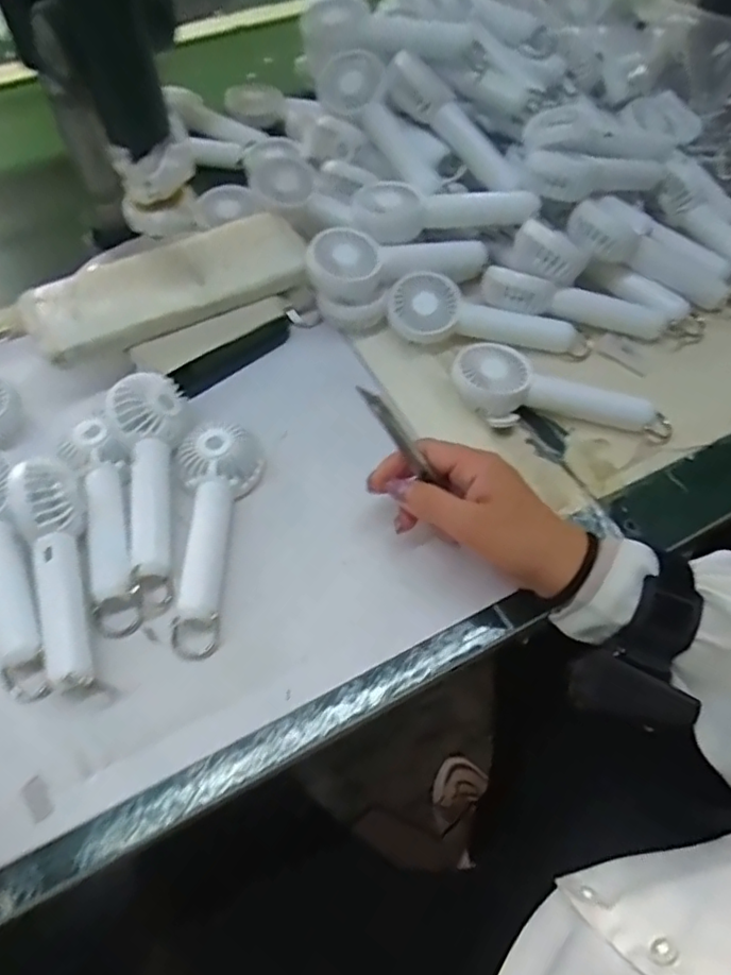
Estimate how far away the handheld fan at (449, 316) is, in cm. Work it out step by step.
Opposite edges: (386, 317), (579, 333)
Physical span ≈ 15.4 cm
Span in the image = √((579 − 386)² + (333 − 317)²) = 194 px
Focal length ≈ 640 px
Depth = focal length × physical span ÷ span in the image = 640 × 15.4 ÷ 194 = 50.8 cm
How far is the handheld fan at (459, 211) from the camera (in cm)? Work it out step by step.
Opposite edges: (350, 213), (538, 213)
Physical span ≈ 15.0 cm
Span in the image = 538 − 350 = 188 px
Depth = focal length × physical span ÷ span in the image = 640 × 15.0 ÷ 188 = 51.1 cm
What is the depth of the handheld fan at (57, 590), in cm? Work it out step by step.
Opposite edges: (38, 456), (72, 694)
Physical span ≈ 14.7 cm
Span in the image = √((72 − 38)² + (694 − 456)²) = 240 px
Depth = focal length × physical span ÷ span in the image = 640 × 14.7 ÷ 240 = 39.2 cm
